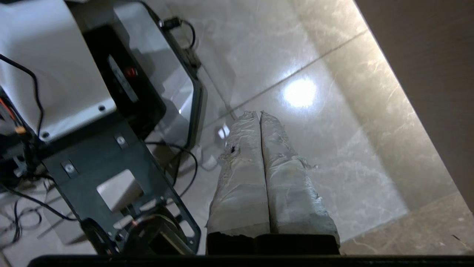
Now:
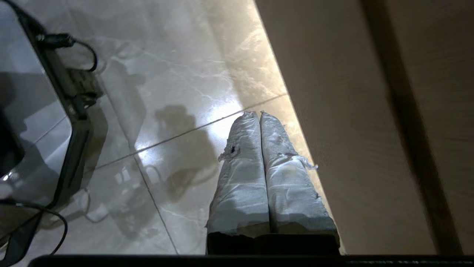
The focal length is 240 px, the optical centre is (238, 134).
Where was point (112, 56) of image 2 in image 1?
[202, 33]
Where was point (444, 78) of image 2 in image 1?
out of view
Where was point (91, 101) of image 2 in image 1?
[194, 72]
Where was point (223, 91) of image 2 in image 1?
[299, 44]
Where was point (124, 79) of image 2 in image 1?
[214, 51]
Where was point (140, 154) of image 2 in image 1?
[235, 111]
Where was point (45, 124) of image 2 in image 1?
[176, 84]
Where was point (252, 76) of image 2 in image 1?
[325, 23]
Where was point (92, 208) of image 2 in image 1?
[205, 159]
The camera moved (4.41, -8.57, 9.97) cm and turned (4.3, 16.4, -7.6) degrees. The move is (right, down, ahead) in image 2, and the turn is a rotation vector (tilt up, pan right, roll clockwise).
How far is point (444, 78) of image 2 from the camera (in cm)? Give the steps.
Same point in image 1: out of view, so can't triangulate
Depth by eye ≈ 17.9 cm
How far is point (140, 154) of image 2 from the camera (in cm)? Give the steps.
Same point in image 1: (235, 111)
Lens distortion: small
Without the rotation = (235, 111) rotated by (-4.3, -16.4, 7.6) degrees = (167, 124)
Parallax in y = 124 − 154 = -30 px
Pixels from centre = 124 − 134 = -10 px
Depth = (focal length × move down − pixels from centre × move ahead) / parallax = (240 × (-8.57) − (-10) × 9.97) / (-30) = (-2056.8 − (-99.7)) / (-30) = -1957.1 / (-30) = 65.2 cm
